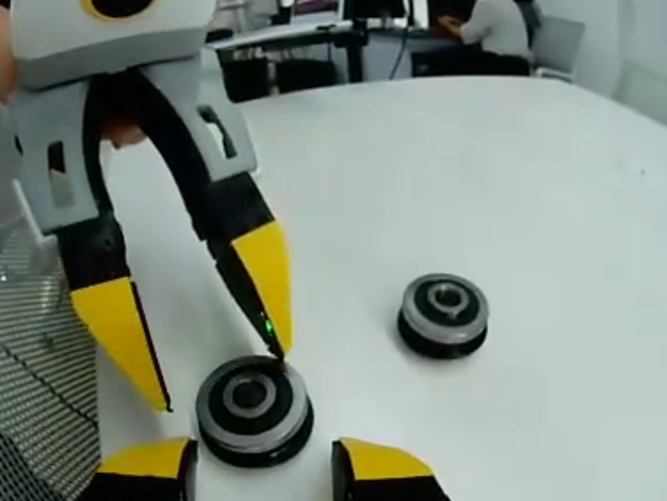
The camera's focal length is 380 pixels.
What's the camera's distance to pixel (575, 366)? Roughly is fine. about 15 centimetres
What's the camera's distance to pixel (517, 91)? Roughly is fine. about 66 centimetres
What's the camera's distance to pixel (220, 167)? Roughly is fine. about 13 centimetres
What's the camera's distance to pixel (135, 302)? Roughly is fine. about 11 centimetres
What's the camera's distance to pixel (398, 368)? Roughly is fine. about 16 centimetres
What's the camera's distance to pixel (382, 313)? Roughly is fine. about 19 centimetres
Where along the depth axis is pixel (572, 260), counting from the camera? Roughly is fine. about 22 centimetres
